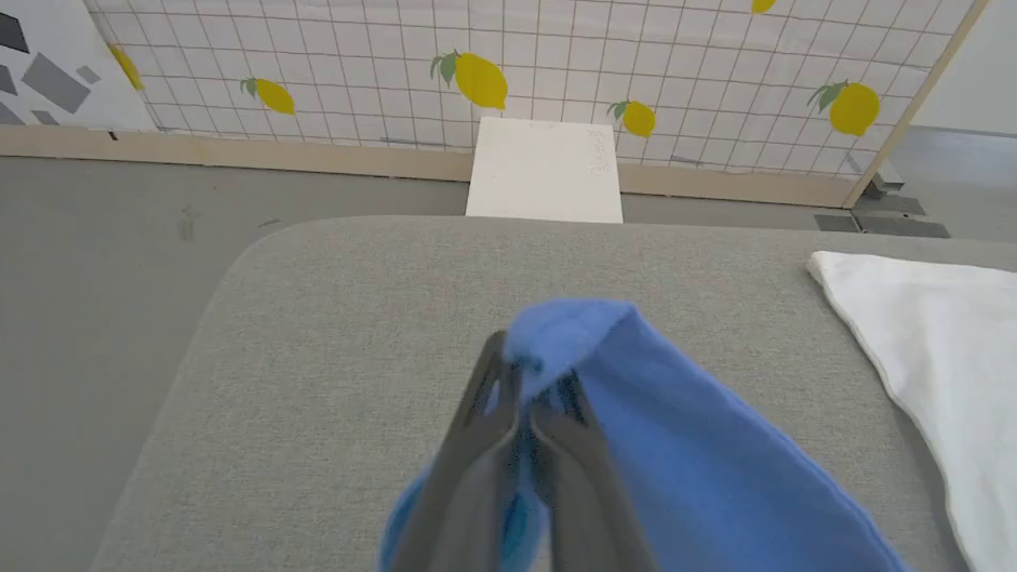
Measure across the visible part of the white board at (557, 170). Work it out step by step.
Actual size ≈ 22.0 cm
Endpoints: (473, 166), (617, 174)
Size in pixels = √((617 - 473)² + (174 - 166)²) = 144 px
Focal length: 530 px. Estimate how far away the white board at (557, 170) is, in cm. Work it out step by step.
Distance from the camera = focal length · actual size / size in pixels = 530 · 22.0 / 144 = 81.0 cm
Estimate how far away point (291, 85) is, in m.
0.861
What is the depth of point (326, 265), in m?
0.401
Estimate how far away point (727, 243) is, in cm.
41.1
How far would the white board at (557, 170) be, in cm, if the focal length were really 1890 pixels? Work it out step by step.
Distance from the camera = focal length · actual size / size in pixels = 1890 · 22.0 / 144 = 288.8 cm
